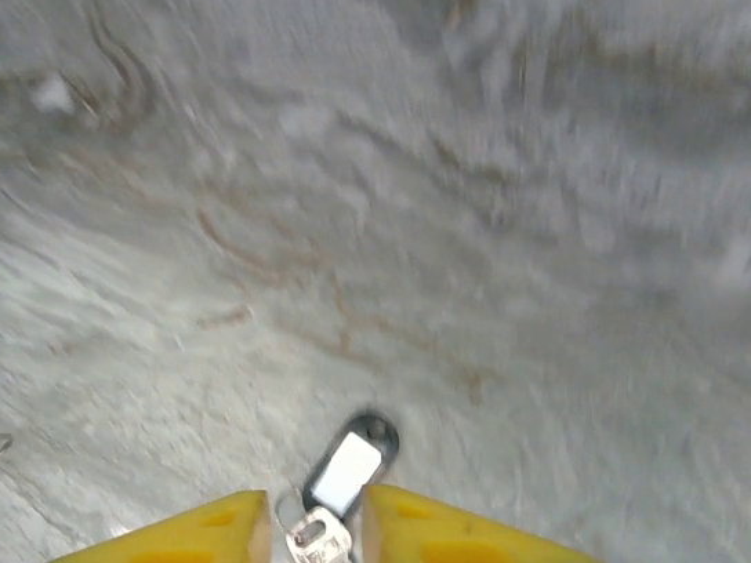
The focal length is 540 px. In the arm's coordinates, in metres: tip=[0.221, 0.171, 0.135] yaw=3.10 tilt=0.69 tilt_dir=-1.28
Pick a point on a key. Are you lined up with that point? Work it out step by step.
Key: pixel (316, 537)
Going straight down, the gripper lands at: (394, 462)
Gap right in the image ~ -0.032 m
Gap up in the image ~ -0.028 m
Image right, in the arm's axes = (cos(yaw), sin(yaw)) = (cos(3.10), sin(3.10)) = (-0.999, 0.042)
Image up, in the arm's axes = (-sin(yaw), cos(yaw)) = (-0.042, -0.999)
Move = gap right * image right + gap up * image up = -0.032 * (-0.999, 0.042) + (-0.028) * (-0.042, -0.999) = (0.033, 0.027) m
Goal = tip + move = (0.221, 0.171) + (0.033, 0.027) = (0.254, 0.198) m
Distance to move = sqrt(0.033**2 + 0.027**2) = 0.043 m
Lined up (within 0.02 m)? 0.043 >= 0.02, so no
